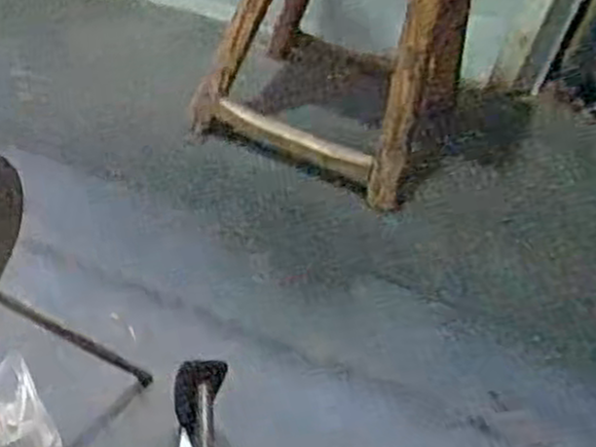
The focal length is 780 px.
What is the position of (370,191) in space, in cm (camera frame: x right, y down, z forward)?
(9.8, -5.2, 127.3)

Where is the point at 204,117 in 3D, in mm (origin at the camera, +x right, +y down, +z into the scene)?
(-162, -182, 1331)

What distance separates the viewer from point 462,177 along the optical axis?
121.9 centimetres

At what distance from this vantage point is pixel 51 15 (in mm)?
1742

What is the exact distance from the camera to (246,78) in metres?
1.52

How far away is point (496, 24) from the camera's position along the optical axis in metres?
1.40

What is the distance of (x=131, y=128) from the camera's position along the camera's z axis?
153.1 centimetres

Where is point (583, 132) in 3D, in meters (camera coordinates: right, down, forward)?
(0.420, -0.148, 1.380)

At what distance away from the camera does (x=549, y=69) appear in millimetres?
1428

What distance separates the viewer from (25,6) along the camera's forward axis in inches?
67.90

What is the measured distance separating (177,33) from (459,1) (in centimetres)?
68.3

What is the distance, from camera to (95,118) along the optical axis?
1.50 metres

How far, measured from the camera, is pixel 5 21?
1734 millimetres
